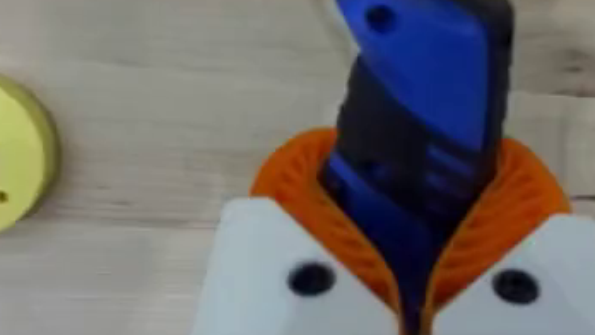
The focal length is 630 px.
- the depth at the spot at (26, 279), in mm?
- 392 millimeters.
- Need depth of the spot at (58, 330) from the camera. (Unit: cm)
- 39.9 centimeters.
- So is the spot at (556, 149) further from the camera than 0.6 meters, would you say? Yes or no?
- No.
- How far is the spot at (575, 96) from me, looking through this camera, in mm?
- 337 millimeters.
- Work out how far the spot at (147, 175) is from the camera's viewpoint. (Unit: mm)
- 370 millimeters.
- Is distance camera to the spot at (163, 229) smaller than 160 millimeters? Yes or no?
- No.
